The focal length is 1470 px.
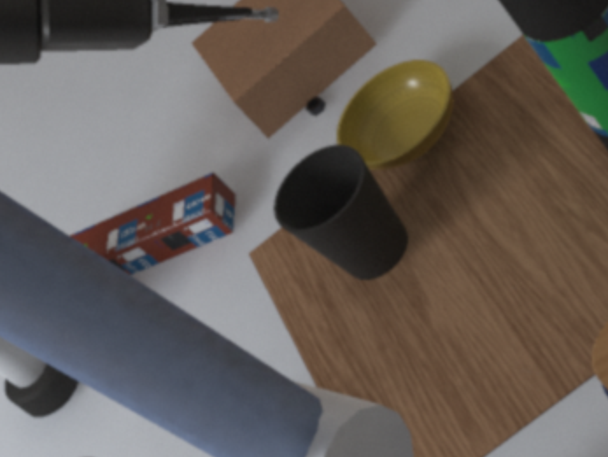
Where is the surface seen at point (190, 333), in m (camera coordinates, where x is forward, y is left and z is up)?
(0.761, 0.059, -0.054)

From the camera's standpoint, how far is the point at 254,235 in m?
1.319

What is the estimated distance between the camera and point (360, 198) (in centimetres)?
113.5

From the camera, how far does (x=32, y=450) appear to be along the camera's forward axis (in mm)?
1322

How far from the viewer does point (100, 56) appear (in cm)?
165.4

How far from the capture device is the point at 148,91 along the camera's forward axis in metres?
1.556

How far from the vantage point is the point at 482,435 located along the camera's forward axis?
41.29 inches

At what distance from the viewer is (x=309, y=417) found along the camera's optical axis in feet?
2.713

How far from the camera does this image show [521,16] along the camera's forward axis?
1003 millimetres

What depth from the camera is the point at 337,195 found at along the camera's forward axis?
1213mm
